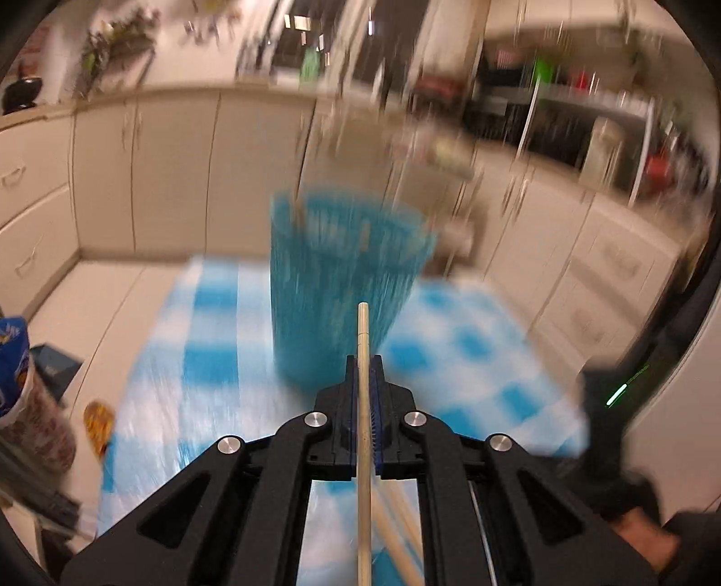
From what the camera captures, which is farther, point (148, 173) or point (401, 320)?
point (148, 173)

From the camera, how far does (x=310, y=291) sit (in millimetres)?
201

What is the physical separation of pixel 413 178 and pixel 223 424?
1.187 metres

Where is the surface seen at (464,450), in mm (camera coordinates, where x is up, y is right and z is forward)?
(-45, 30, 67)

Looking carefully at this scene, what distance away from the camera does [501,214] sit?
101.1cm

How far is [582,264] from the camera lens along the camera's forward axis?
0.665 m

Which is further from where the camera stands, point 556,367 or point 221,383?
point 556,367

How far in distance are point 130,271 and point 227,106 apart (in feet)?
2.700

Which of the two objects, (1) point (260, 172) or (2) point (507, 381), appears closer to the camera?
(2) point (507, 381)

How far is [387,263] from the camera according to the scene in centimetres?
18.5

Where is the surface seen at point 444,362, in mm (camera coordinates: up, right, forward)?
(-89, 108, 341)

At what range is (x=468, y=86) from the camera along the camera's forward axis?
121.5 centimetres

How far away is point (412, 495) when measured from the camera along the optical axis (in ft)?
0.598

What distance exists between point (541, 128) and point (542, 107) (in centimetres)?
12.1

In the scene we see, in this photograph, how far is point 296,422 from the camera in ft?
0.244

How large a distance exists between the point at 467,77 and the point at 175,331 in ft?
5.741

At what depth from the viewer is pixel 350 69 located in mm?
1309
